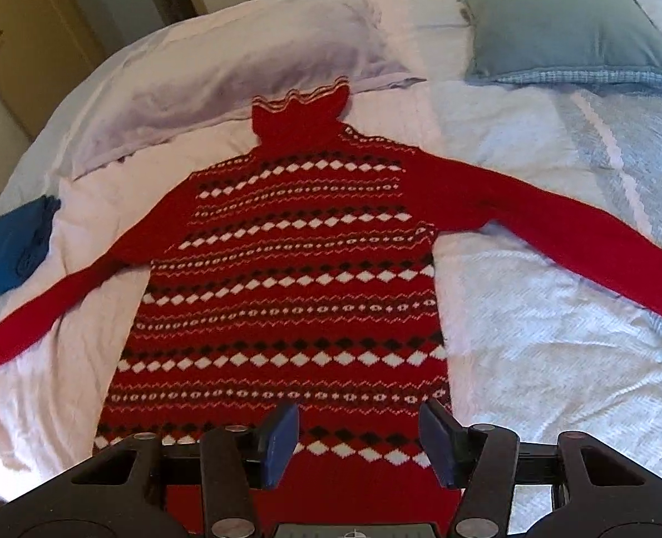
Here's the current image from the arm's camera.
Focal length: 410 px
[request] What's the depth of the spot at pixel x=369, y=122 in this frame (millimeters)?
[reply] 623 millimeters
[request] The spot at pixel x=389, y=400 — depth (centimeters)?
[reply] 37.0 centimeters
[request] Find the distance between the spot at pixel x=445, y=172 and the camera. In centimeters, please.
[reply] 52.4 centimeters
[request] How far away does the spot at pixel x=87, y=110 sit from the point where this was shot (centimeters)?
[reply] 90.1 centimeters
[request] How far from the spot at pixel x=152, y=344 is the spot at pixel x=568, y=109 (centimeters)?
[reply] 69.1 centimeters
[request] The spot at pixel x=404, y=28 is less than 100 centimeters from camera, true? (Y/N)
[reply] Y
